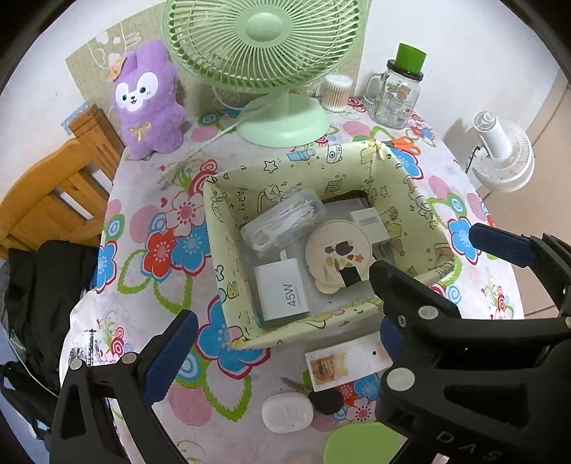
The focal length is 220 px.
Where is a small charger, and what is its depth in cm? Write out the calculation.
Position in the image: (280, 282)
Endpoints: (275, 262), (286, 316)
Apparent span = sqrt((286 - 275)**2 + (316 - 262)**2) = 55 px
True span ~ 5.5 cm
Distance = focal length * true span / apparent span = 220 * 5.5 / 55 = 22.0 cm
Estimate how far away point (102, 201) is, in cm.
44.2
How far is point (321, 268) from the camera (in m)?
0.235
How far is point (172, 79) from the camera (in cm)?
24.4
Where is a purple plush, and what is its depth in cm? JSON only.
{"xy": [151, 116], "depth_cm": 26.4}
